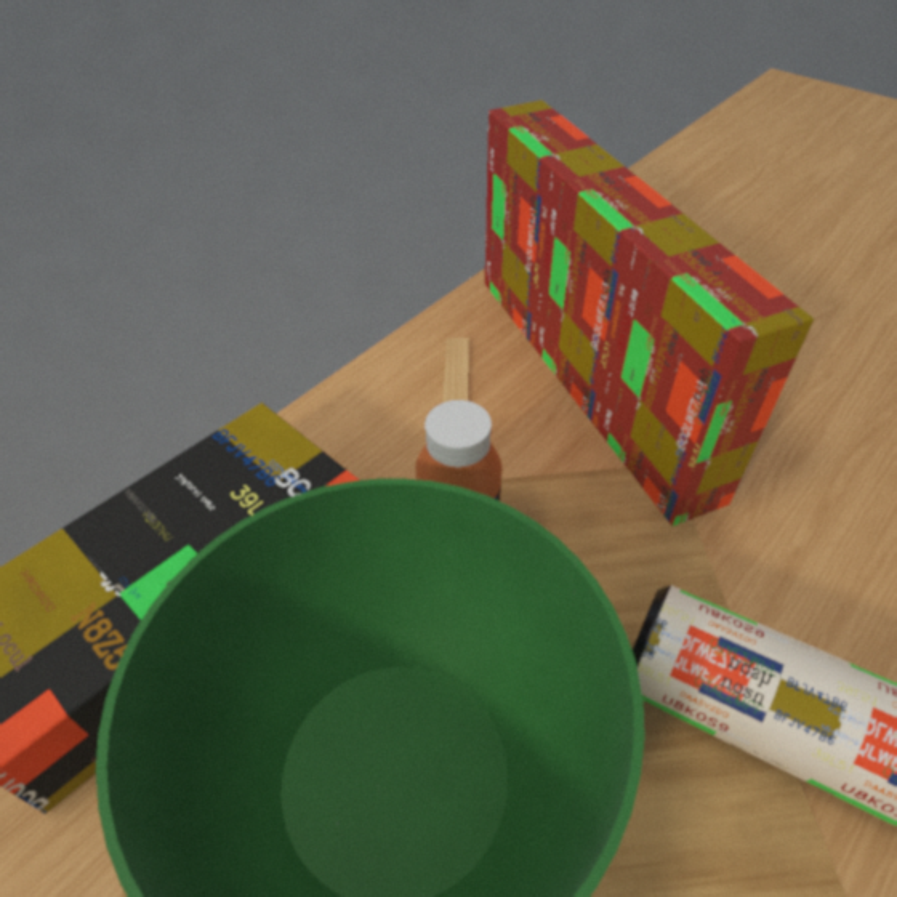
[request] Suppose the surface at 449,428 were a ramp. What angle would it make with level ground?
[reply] 0°
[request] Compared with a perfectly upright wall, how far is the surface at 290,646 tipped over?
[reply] 32°
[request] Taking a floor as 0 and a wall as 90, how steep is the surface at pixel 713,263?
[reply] 0°
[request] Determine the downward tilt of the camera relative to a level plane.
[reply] 48°
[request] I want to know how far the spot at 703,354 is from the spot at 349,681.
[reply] 22.8 centimeters
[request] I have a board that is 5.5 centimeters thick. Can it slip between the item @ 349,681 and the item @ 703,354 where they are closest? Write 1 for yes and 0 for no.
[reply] 1
